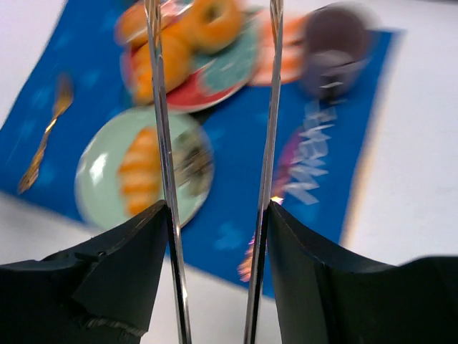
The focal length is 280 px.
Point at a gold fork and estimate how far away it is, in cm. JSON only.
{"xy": [64, 93], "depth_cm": 48.1}
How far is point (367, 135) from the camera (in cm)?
38.5
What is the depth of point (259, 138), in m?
0.407
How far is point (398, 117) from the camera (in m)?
0.385
